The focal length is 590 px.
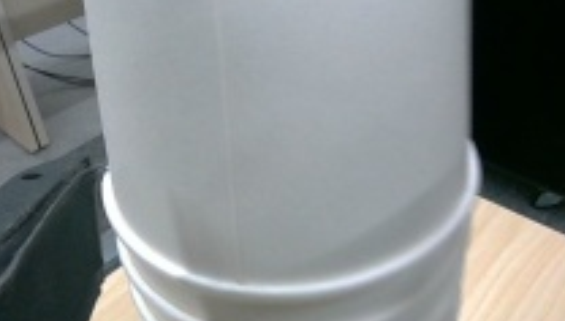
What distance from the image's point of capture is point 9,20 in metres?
1.505

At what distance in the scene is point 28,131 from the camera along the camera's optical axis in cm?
166.3

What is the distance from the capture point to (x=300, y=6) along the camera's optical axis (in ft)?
0.299

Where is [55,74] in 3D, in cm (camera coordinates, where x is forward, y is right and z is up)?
(198.0, -75.9, 28.8)

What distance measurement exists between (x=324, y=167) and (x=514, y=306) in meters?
0.360

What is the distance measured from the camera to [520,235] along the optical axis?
46.2cm

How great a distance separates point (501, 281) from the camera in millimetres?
429

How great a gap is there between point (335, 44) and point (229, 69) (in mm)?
18

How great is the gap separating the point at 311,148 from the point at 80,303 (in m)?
0.044

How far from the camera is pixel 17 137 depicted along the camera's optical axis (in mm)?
1715

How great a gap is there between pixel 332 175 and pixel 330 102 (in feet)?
0.046

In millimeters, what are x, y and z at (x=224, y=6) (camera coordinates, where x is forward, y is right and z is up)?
(91, -9, 24)

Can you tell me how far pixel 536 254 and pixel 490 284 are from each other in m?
0.049

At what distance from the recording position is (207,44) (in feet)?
0.311

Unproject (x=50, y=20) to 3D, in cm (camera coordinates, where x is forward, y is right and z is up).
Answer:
(159.1, -62.7, 37.9)

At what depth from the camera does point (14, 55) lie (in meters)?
1.543

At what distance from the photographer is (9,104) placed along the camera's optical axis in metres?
1.636

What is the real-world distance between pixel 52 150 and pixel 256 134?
1711 millimetres
